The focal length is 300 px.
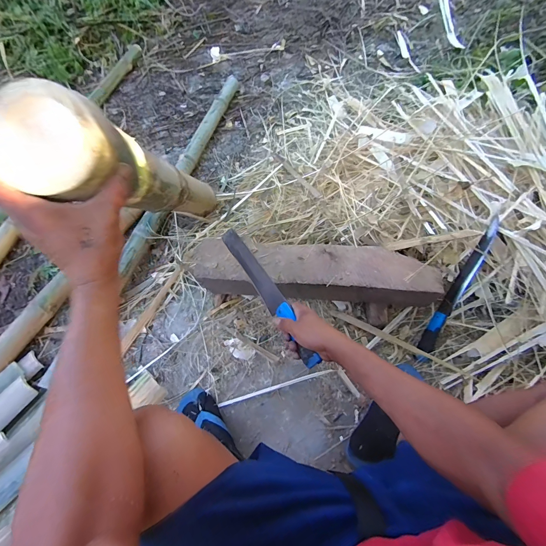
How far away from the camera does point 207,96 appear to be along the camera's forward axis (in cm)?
127.6

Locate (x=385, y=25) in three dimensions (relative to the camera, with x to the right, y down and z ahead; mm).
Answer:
(553, -1215, 1487)

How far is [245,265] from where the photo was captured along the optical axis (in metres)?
0.657

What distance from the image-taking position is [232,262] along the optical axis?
28.88 inches

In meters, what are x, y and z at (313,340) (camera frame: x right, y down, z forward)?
(0.065, 0.108, 0.484)

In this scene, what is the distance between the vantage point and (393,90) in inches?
48.06

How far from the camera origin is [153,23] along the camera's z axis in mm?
1460

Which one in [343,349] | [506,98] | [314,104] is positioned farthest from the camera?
[314,104]

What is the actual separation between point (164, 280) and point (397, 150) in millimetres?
801

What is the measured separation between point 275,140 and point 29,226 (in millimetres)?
978

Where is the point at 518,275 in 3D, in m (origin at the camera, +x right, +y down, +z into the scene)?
(0.599, 0.007, 0.740)

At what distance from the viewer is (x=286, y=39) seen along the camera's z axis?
143.3cm

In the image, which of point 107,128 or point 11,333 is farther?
point 11,333

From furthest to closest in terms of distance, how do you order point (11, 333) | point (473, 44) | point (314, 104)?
point (473, 44)
point (314, 104)
point (11, 333)

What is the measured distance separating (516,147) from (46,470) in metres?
1.139

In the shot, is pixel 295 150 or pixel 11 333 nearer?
pixel 11 333

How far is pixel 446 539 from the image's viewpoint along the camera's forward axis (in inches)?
11.86

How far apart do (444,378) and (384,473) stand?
1.158 ft

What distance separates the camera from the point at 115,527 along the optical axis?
230mm

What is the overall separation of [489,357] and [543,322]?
0.145 meters

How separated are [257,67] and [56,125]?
4.317 feet

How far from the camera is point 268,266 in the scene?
0.733 metres

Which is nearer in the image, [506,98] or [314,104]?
[506,98]
